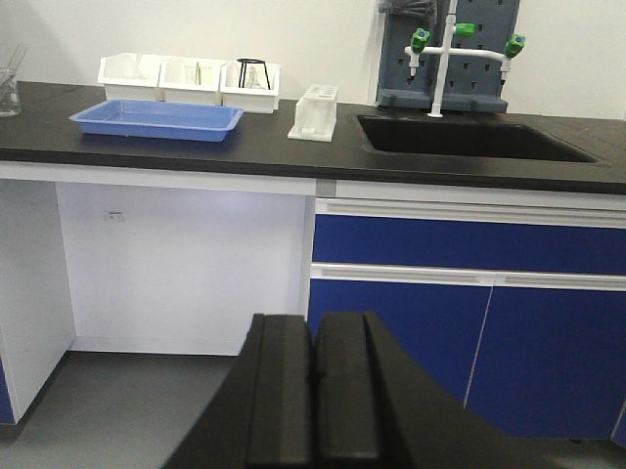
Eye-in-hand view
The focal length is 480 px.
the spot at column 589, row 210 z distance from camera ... 96.4 cm
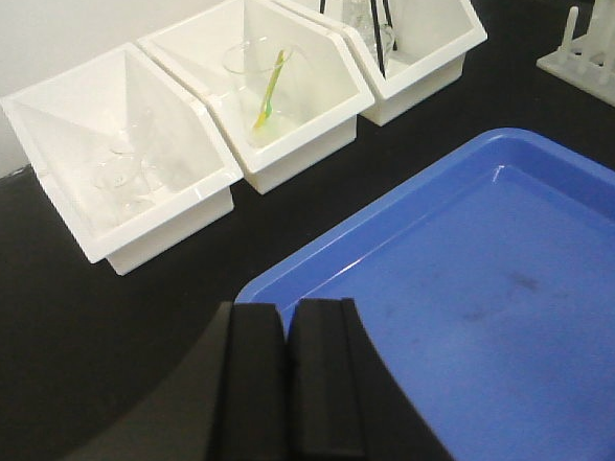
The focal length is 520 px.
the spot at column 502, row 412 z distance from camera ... 35.3 cm
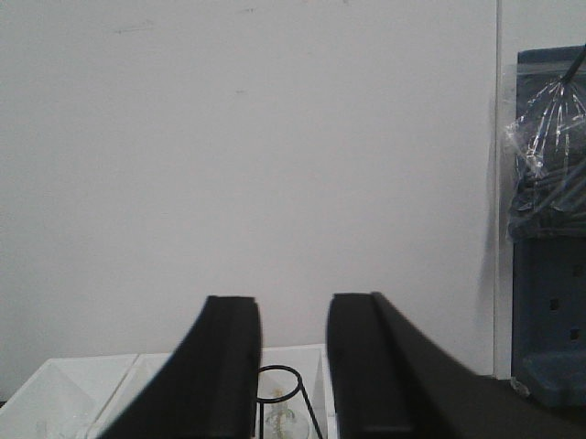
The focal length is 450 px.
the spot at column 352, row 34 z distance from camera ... 69.3 cm
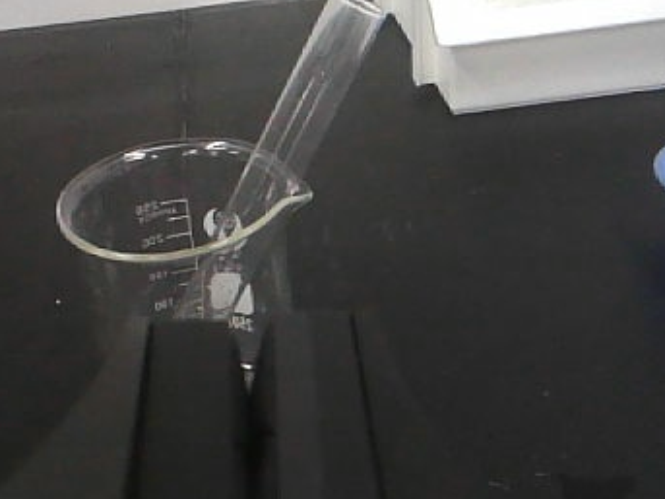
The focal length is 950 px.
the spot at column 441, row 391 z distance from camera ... 37.2 cm
